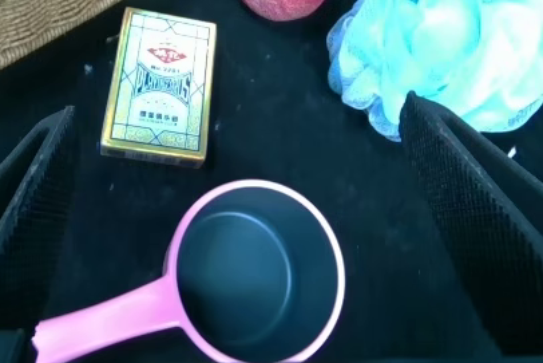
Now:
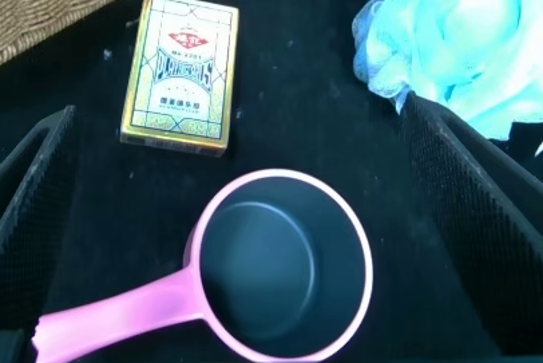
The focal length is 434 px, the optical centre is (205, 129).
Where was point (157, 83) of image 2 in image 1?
[136, 97]
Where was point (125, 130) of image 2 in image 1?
[105, 143]
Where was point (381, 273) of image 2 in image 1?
[358, 280]
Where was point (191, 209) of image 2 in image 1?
[170, 219]
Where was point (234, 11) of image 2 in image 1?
[212, 26]
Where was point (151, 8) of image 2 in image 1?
[131, 24]
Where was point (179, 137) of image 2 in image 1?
[158, 149]
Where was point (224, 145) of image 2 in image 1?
[202, 156]
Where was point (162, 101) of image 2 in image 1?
[141, 114]
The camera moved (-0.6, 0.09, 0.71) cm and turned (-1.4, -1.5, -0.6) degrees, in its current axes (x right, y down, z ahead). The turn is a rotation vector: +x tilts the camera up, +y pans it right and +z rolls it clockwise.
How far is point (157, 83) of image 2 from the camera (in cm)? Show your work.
In image 1: (136, 97)
Lens distortion: small
With the camera's turn undone = (136, 97) rotated by (1.4, 1.5, 0.6) degrees = (148, 86)
Disparity in x = 148 - 157 = -9 px, too small to triangulate
Depth by eye ≈ 24.9 cm
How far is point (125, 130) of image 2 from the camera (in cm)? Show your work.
In image 1: (105, 143)
Lens distortion: small
With the camera's turn undone = (105, 143) rotated by (1.4, 1.5, 0.6) degrees = (117, 131)
Disparity in x = 117 - 125 = -8 px, too small to triangulate
Depth by eye ≈ 23.7 cm
